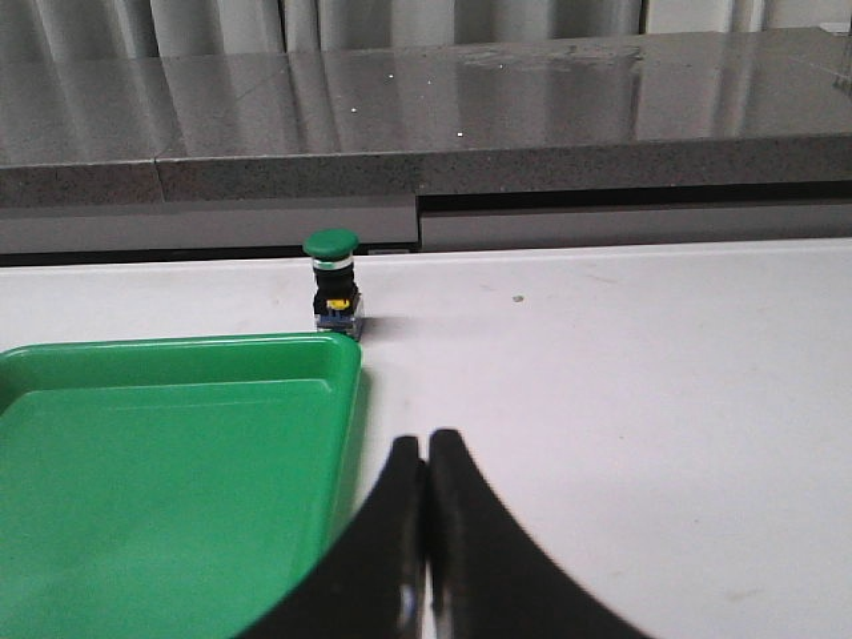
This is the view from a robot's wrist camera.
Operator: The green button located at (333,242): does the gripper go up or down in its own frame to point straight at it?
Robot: down
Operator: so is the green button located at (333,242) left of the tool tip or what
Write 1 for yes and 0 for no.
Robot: 1
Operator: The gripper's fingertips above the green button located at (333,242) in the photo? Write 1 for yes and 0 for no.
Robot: 0
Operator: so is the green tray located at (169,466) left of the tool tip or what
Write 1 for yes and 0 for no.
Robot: 1
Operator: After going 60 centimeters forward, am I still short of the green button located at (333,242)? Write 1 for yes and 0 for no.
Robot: 0
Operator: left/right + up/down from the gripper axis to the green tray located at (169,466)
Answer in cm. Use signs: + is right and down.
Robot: -14.7, 14.6
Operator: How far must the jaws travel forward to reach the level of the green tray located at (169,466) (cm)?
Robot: 21.8
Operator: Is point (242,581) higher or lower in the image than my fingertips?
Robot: lower
